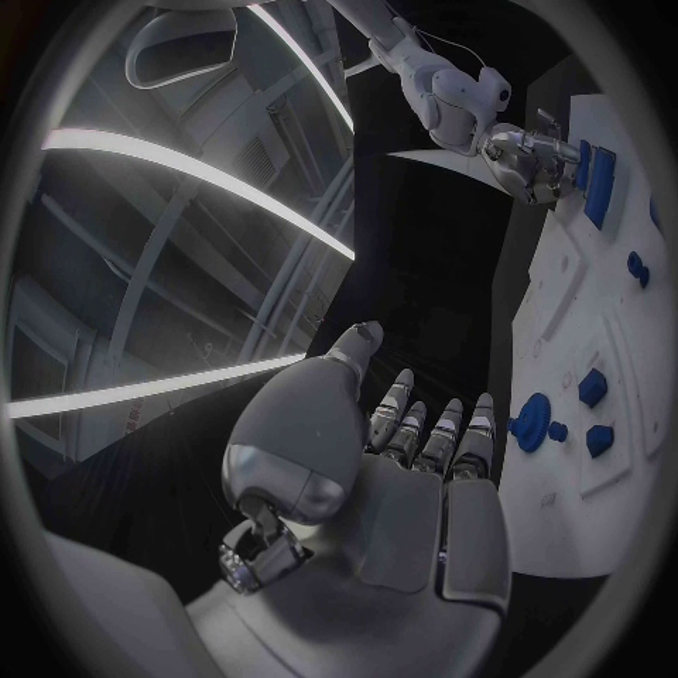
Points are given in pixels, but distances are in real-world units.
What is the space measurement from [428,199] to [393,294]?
0.658 meters

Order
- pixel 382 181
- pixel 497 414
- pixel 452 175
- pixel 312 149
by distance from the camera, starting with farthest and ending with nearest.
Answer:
pixel 312 149 → pixel 382 181 → pixel 452 175 → pixel 497 414

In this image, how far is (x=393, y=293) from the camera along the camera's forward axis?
1.512 metres

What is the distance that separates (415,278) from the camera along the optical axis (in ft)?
4.873

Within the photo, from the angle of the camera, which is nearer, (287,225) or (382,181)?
(382,181)

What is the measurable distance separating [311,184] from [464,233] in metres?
2.379

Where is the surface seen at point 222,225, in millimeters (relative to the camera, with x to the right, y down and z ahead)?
(-1430, -1100, 1879)

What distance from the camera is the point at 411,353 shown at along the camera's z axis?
121.8cm

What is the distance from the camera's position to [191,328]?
2011 mm

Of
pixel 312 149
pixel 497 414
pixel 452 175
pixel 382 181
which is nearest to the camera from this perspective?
pixel 497 414

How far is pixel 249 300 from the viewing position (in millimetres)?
2510

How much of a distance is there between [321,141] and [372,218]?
1.948 meters

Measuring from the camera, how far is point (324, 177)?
2.697 metres

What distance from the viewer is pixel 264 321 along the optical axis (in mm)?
2565

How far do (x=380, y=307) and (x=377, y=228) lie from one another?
57.3cm

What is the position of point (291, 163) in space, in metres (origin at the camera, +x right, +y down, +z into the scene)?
(-0.701, -1.992, 2.205)

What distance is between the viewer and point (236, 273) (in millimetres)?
2237

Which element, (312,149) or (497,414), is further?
(312,149)

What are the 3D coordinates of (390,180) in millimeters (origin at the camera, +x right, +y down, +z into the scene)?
(384, -1000, 1269)

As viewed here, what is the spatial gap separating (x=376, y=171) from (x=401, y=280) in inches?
29.88

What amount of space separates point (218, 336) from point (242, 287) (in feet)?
2.150

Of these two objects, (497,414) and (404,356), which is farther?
(404,356)

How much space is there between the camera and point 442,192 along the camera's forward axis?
1.086m
